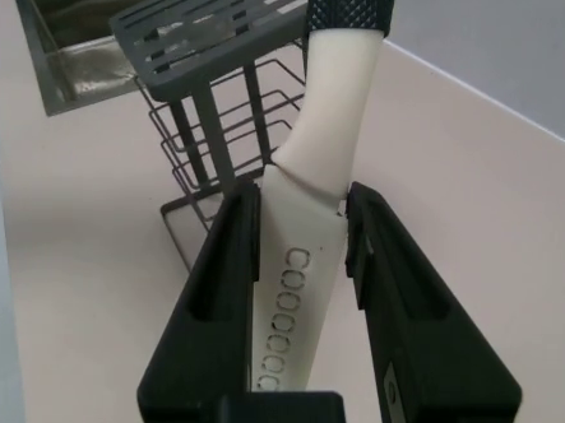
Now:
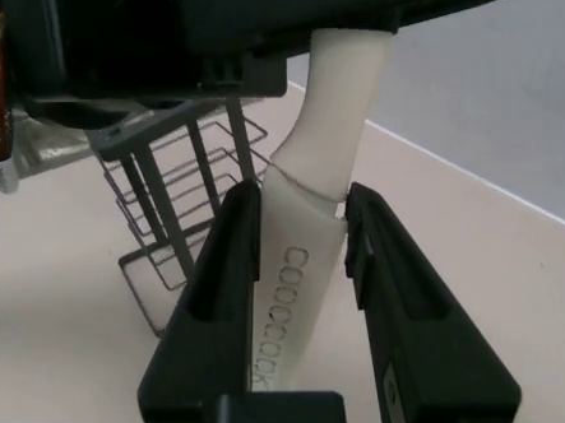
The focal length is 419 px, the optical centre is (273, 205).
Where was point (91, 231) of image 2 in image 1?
[131, 173]
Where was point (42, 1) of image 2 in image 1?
moved
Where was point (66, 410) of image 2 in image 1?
[108, 364]
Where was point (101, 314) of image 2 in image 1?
[143, 264]
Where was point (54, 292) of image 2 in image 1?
[93, 237]
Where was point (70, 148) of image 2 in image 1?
[106, 83]
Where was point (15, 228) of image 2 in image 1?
[53, 166]
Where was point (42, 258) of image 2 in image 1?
[81, 199]
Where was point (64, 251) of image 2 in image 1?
[104, 194]
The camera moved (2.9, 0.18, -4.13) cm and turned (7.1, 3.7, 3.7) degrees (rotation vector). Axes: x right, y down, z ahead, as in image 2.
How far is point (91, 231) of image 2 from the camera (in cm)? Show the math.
Same point in image 1: (131, 173)
Lens distortion: small
With the camera's turn undone = (131, 173) rotated by (-7.1, -3.7, -3.7) degrees = (100, 235)
Shift in x = 100 - 91 = 9 px, too small to triangulate
Depth by eye ≈ 47.7 cm
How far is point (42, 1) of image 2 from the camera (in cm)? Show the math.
Same point in image 1: it moved, so can't triangulate
Depth by eye ≈ 8.9 cm
